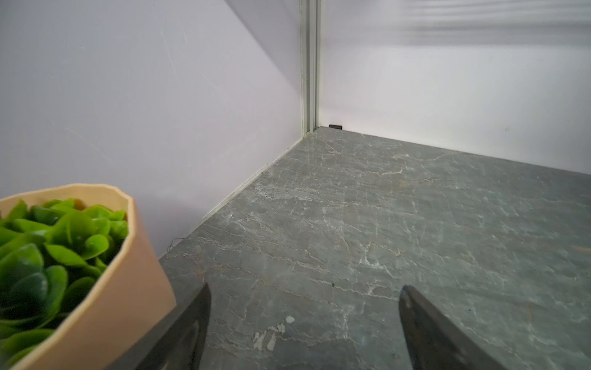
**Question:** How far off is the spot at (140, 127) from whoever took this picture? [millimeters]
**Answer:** It's about 239 millimeters away.

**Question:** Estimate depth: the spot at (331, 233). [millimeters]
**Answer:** It's about 259 millimeters away.

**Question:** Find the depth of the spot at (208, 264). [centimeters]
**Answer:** About 23.2 centimeters from the camera.

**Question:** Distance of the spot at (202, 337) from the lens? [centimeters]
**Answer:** Close to 8.8 centimeters.

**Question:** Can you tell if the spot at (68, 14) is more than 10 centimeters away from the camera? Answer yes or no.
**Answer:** Yes.

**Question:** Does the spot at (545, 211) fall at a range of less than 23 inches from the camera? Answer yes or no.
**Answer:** Yes.

